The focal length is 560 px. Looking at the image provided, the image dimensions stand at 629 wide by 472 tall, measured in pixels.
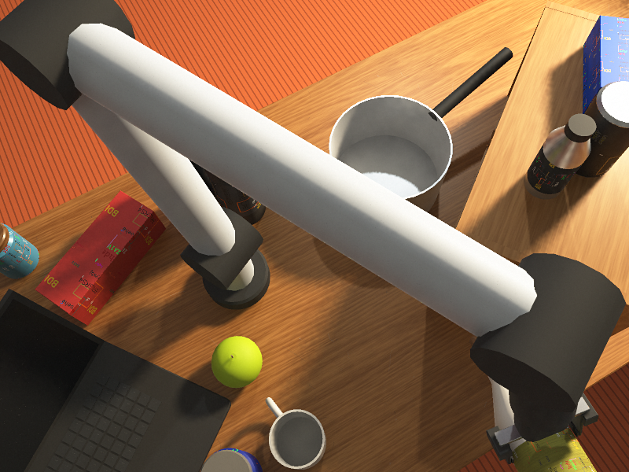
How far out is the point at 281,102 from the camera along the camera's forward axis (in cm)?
109.1

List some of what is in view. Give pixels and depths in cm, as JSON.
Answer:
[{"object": "mug", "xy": [296, 437], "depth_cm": 83.9}, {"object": "box", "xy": [102, 258], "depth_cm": 89.7}, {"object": "bottle", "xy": [560, 157], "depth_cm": 64.7}, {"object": "pot", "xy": [404, 138], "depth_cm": 104.0}]

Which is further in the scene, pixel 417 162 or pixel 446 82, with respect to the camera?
pixel 446 82

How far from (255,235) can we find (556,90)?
480mm

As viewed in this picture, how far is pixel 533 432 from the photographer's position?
21.94 inches

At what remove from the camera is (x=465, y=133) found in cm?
104.4

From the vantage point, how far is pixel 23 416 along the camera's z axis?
793 millimetres

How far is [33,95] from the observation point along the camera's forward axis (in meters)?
2.12

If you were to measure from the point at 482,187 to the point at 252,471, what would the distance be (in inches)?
19.28

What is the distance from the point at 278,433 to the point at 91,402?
0.969 ft

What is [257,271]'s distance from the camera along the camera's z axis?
91.6 cm

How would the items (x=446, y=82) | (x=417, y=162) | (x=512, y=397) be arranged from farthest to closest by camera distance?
(x=446, y=82), (x=417, y=162), (x=512, y=397)

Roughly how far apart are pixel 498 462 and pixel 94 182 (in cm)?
156.9

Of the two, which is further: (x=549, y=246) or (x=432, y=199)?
(x=432, y=199)

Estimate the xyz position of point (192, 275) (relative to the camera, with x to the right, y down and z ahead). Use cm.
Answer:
(-21.0, 6.8, 95.5)

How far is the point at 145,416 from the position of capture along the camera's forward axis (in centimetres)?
85.3

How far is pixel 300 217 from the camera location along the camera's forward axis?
0.44 metres

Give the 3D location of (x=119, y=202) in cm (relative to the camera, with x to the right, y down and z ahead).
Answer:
(-32.7, -5.6, 93.7)
